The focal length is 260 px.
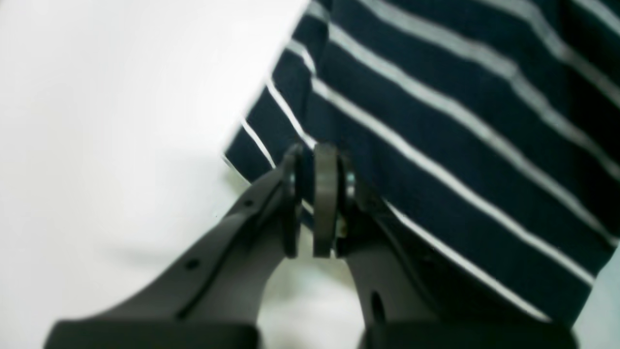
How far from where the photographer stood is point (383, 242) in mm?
71

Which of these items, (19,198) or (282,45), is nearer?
(282,45)

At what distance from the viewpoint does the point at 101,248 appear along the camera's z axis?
20.3cm

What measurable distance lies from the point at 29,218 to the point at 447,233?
1.086ft

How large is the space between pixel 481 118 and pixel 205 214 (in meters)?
0.177

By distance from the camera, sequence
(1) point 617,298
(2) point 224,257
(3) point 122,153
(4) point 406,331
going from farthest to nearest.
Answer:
1. (3) point 122,153
2. (1) point 617,298
3. (2) point 224,257
4. (4) point 406,331

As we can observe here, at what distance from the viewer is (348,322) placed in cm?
15.6

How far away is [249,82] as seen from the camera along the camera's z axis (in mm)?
166

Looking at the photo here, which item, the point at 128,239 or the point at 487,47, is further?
the point at 128,239

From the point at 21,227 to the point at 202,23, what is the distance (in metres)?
0.243

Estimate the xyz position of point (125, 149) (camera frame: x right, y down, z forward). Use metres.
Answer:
(-0.140, -0.021, 0.193)

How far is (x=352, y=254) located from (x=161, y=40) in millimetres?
194

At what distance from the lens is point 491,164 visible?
0.465 feet

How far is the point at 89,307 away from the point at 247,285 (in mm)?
221

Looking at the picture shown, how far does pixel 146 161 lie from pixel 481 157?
0.714 ft

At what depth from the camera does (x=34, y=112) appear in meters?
0.220

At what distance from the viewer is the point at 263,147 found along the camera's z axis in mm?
163

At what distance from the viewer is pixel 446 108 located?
140 millimetres

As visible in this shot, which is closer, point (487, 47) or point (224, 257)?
point (224, 257)

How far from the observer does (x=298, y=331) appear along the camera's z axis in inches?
6.49

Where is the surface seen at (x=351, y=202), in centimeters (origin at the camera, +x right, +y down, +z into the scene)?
(1.2, 0.8, 8.9)

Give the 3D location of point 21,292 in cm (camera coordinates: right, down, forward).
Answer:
(-26.4, 10.3, 22.9)

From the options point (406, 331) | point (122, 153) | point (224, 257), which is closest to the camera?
point (406, 331)
